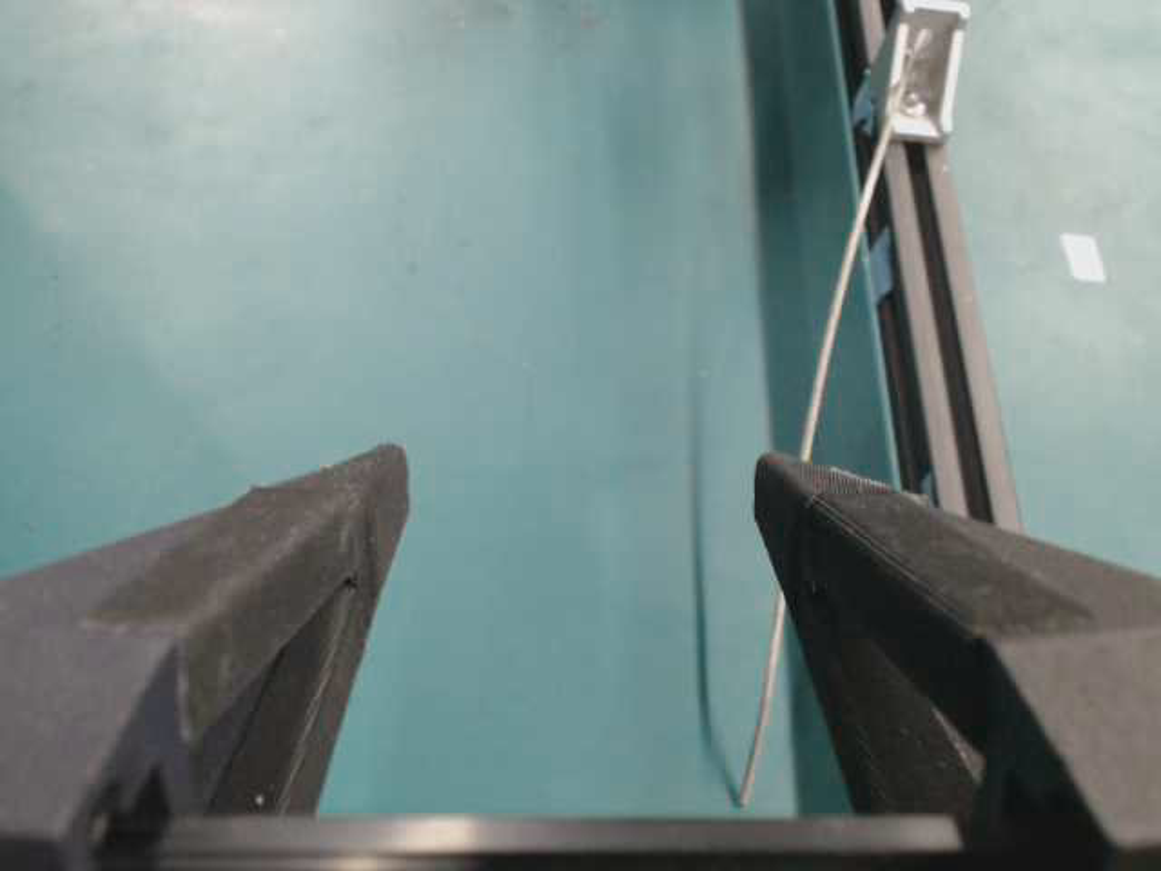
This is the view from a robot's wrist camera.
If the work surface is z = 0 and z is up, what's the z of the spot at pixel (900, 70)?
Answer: Its height is 48 mm.
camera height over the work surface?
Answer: The camera is at 260 mm.
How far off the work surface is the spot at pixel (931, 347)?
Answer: It's 36 mm up.
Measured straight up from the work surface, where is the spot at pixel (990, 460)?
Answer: Its height is 36 mm.
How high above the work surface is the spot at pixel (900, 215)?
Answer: Its height is 37 mm.
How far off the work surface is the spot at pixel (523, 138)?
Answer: It's 0 mm up.
